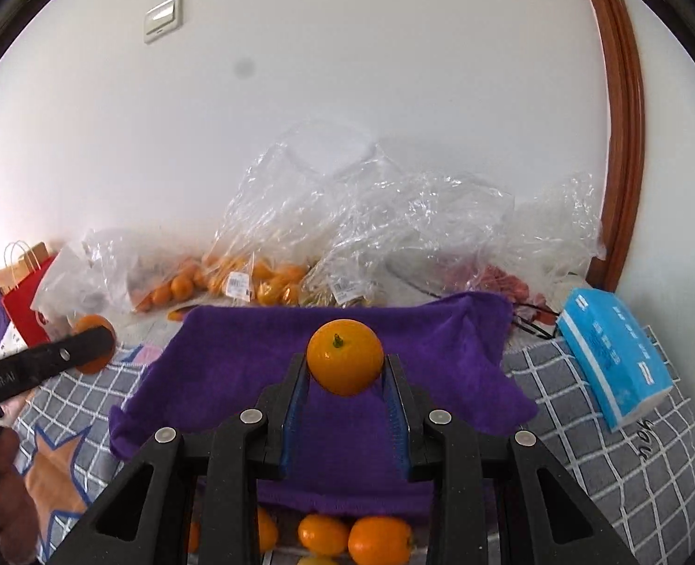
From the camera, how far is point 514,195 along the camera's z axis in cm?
39.1

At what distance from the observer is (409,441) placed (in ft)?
0.22

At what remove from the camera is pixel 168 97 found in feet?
1.17

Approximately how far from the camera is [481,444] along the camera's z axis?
0.214 ft

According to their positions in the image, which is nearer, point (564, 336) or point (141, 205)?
point (564, 336)

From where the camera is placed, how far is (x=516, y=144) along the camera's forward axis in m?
0.35

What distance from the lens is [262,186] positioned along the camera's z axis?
36.0cm

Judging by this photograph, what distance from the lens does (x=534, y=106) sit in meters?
0.32

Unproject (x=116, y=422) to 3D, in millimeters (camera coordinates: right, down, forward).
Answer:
(-202, 121, 167)

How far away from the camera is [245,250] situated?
39.7cm

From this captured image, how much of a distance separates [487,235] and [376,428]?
214mm

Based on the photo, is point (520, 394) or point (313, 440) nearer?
point (520, 394)

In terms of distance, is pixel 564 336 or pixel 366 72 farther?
pixel 366 72

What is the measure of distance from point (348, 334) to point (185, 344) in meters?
0.26

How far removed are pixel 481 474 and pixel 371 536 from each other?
12.0 cm

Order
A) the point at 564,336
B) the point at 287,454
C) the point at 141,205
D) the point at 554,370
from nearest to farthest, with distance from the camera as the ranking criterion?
the point at 287,454
the point at 554,370
the point at 564,336
the point at 141,205

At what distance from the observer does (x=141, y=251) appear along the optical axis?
363 mm

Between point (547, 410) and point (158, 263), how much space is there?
54.9 centimetres

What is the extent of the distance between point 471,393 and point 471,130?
0.36m

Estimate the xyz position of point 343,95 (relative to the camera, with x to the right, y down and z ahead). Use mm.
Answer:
(-5, -270, 353)

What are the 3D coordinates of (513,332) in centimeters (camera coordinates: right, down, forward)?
(19.6, 5.7, 29.5)

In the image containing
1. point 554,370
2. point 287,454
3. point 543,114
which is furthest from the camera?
point 543,114

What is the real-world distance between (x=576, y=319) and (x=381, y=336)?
0.23m
